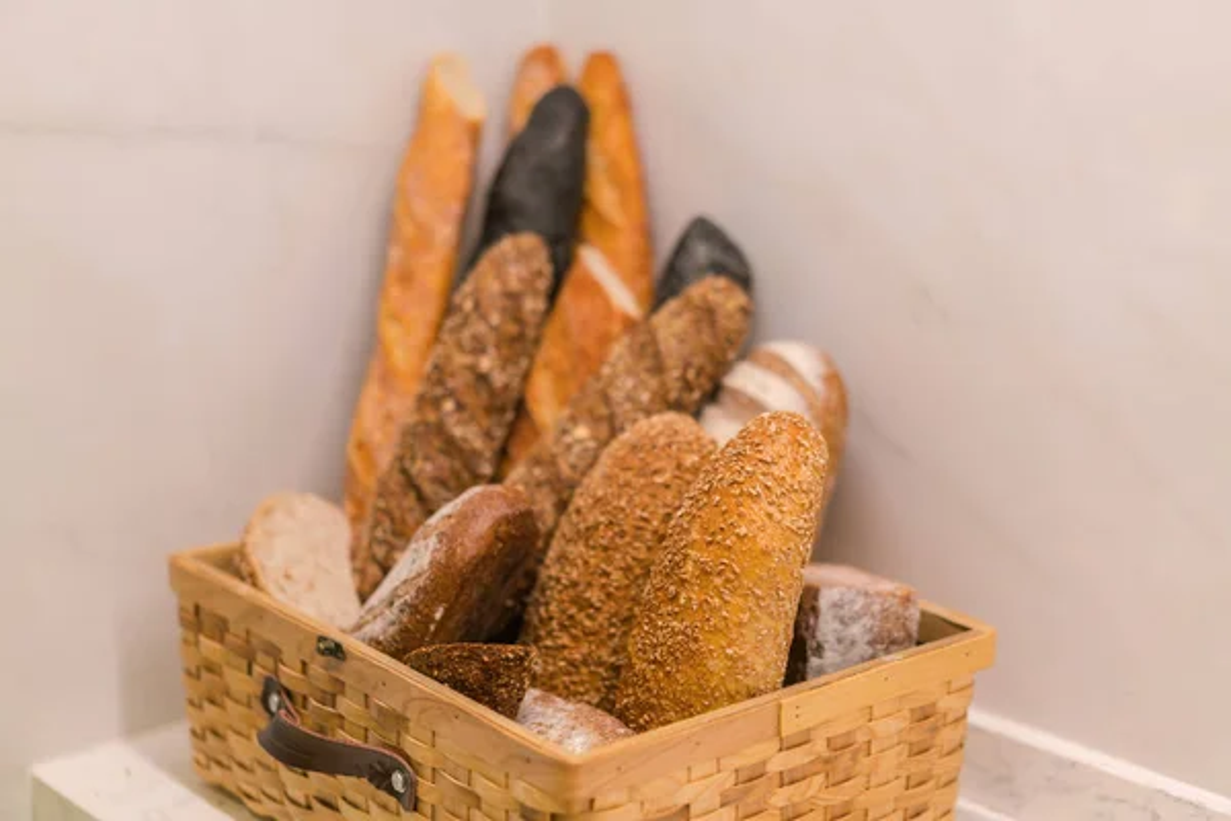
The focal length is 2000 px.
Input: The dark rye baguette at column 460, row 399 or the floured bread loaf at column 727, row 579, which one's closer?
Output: The floured bread loaf.
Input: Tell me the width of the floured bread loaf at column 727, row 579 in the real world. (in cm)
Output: ~7 centimeters.
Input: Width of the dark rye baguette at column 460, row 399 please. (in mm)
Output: ~61 millimeters.
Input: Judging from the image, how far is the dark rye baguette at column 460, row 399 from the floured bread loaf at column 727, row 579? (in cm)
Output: ~31 centimeters.
